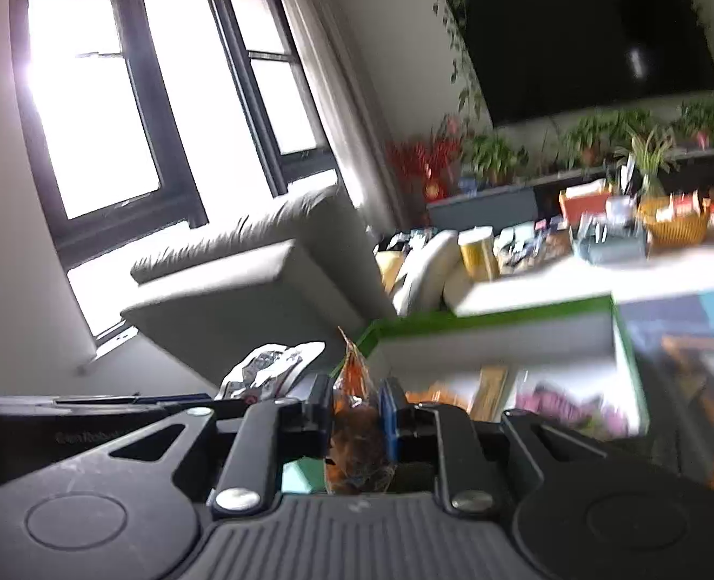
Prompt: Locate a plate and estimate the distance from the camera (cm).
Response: I can't tell, because I don't see any plate.

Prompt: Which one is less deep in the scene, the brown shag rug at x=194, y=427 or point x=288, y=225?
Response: I can't find the brown shag rug in this picture.

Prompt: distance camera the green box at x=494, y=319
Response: ~41.0 cm.

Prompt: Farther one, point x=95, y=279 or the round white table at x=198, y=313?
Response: This photo doesn't show any round white table.

